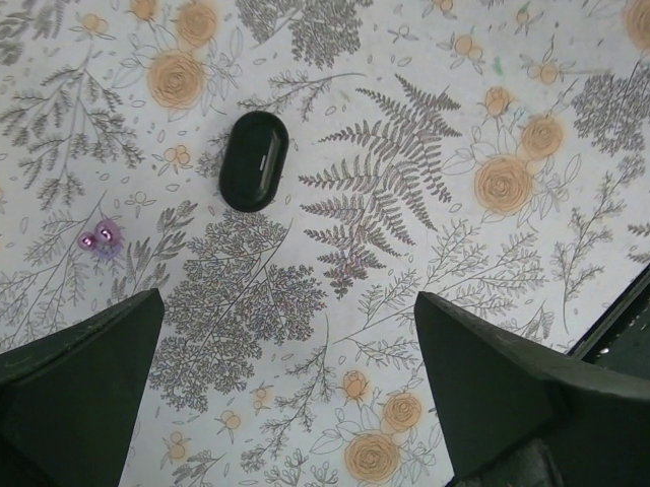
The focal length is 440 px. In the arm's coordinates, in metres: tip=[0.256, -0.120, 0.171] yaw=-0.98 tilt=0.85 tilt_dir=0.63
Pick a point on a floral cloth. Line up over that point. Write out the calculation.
Floral cloth: pixel (504, 156)
Going straight down, the gripper lands at: (298, 270)
Gap right in the image ≈ 0.141 m
Gap up in the image ≈ 0.079 m
Image right, in the arm's axes = (cos(yaw), sin(yaw)) = (cos(-0.98), sin(-0.98)) = (0.557, -0.830)
Image up, in the arm's axes = (-sin(yaw), cos(yaw)) = (0.830, 0.557)
Move = gap right × image right + gap up × image up = 0.141 × (0.557, -0.830) + 0.079 × (0.830, 0.557) = (0.144, -0.073) m
Target = tip + move = (0.256, -0.120) + (0.144, -0.073) = (0.400, -0.193) m
Distance to move = √(0.144² + (-0.073)²) = 0.161 m
Lined up already (within 0.02 m)? 0.161 ≥ 0.02, so no
